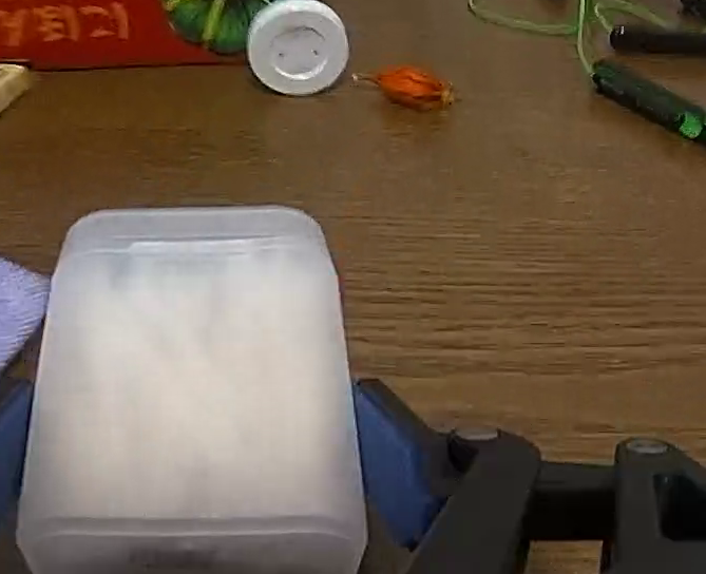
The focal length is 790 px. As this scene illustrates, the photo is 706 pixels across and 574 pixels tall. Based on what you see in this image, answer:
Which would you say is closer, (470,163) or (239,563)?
(239,563)

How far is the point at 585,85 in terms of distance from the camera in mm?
333

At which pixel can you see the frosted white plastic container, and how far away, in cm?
[189,399], 11.3 cm

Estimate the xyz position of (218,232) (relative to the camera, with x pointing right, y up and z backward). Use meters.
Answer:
(-0.023, 0.009, -0.135)

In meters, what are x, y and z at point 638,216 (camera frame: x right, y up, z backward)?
(0.102, 0.022, -0.265)

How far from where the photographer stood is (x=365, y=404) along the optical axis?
12.1 centimetres

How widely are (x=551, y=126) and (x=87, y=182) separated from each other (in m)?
0.183

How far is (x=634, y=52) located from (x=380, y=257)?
0.657 ft

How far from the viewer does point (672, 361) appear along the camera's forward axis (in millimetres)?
217

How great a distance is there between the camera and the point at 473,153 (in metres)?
0.291

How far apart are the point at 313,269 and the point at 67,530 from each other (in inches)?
2.31

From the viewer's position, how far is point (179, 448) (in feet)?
0.353

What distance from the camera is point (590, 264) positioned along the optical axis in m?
0.246

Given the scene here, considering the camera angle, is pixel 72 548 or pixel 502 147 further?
pixel 502 147

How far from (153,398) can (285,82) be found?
225 millimetres

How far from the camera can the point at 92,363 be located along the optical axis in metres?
0.114

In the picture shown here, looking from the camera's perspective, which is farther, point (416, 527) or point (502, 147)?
point (502, 147)

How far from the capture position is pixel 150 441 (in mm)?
108
